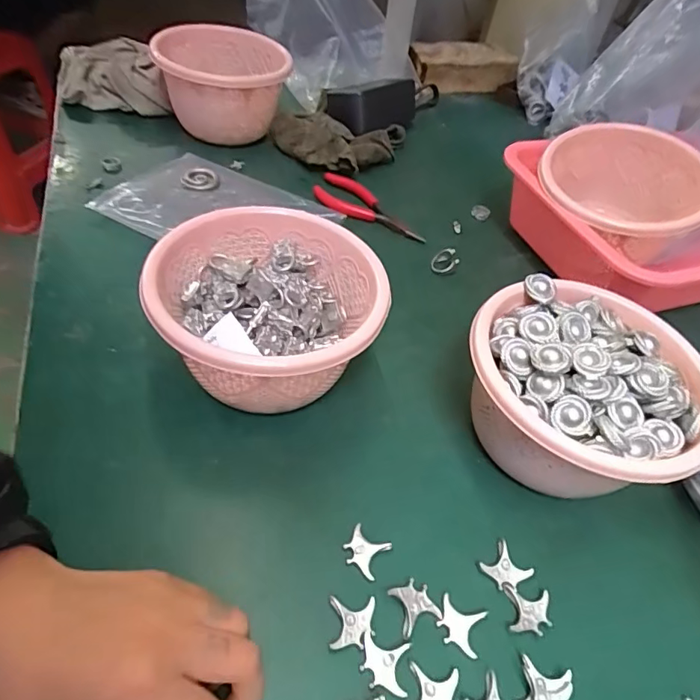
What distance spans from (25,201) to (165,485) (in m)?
1.38

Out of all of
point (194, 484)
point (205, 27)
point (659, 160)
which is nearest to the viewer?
point (194, 484)

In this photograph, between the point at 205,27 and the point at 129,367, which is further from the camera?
the point at 205,27

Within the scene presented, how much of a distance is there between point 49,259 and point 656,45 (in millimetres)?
654

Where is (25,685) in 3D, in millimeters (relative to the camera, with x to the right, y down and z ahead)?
(-119, 123, 184)

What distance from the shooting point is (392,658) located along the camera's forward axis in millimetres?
254

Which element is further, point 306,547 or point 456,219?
point 456,219

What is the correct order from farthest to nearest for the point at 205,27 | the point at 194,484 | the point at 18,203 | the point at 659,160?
the point at 18,203
the point at 205,27
the point at 659,160
the point at 194,484

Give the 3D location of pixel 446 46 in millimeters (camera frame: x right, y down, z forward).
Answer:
(148, -465, 767)

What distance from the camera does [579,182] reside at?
1.691ft

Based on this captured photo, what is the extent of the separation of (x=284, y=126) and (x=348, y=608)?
19.60 inches

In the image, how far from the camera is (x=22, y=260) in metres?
1.37

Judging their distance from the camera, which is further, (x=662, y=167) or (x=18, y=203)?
(x=18, y=203)

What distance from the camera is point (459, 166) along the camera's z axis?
58.6 cm

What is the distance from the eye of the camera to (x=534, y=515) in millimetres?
322

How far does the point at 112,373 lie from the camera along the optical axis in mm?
355

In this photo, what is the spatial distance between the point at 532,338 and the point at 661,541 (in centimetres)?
15.9

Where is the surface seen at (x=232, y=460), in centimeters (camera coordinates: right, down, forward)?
(-7.6, 7.1, 32.1)

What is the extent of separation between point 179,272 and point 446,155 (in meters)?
0.40

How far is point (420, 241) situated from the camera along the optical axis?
19.85 inches

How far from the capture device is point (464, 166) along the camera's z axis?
1.912ft

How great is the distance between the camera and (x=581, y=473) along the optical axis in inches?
11.69

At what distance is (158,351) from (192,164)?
0.847 ft
